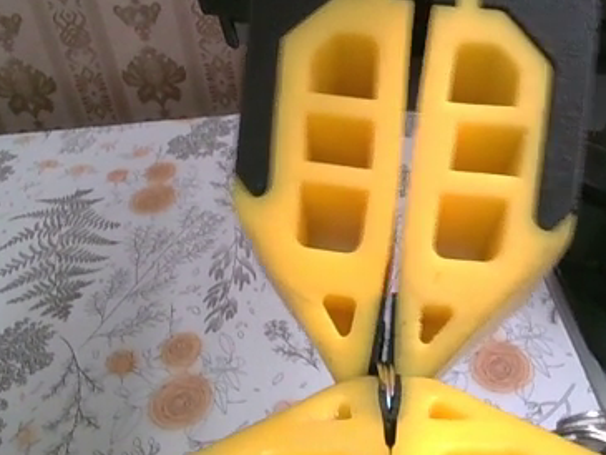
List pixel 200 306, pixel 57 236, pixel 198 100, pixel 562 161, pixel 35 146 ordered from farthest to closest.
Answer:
pixel 198 100, pixel 35 146, pixel 57 236, pixel 200 306, pixel 562 161

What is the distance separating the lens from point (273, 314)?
469mm

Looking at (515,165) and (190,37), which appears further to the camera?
(190,37)

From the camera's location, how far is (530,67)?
0.098 metres

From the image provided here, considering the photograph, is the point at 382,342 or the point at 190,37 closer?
the point at 382,342

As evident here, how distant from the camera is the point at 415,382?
0.287 ft

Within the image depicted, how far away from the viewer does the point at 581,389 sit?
0.391 meters

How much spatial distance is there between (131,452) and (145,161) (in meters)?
0.307

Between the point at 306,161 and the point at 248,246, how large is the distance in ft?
1.398

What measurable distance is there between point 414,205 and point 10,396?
0.415 meters

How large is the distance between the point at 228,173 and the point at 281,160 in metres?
0.509

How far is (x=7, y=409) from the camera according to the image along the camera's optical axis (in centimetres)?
43.6

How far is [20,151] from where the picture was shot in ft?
2.193

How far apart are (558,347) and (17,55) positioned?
1.990 feet

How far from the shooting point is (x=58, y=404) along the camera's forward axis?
43.3 centimetres

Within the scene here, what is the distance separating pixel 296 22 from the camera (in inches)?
4.11

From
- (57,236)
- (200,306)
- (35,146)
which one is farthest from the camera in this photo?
(35,146)

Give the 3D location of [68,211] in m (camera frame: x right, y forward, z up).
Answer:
(-0.201, 0.586, 0.015)

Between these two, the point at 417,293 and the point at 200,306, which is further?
the point at 200,306

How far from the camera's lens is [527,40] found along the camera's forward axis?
0.098 metres

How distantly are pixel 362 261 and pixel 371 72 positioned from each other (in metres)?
0.032

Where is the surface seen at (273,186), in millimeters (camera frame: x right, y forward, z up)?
(-4, 102, 6)

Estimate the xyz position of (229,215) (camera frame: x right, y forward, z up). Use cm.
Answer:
(-6.0, 55.8, 1.1)
